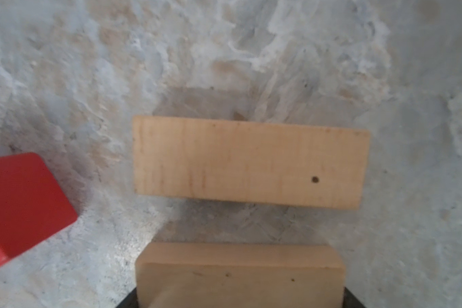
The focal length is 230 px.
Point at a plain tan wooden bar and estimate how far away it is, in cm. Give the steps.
Pixel: (201, 284)
Endpoints: (136, 282), (343, 287)
Size in pixels = √((343 - 136)² + (287 - 282)²) = 207 px
Physical size ≈ 7.2 cm
Distance from the camera = focal length × physical size / size in pixels = 230 × 7.2 / 207 = 8.0 cm
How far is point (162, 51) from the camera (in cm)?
8.2
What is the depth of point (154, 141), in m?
0.073
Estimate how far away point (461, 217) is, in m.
0.089
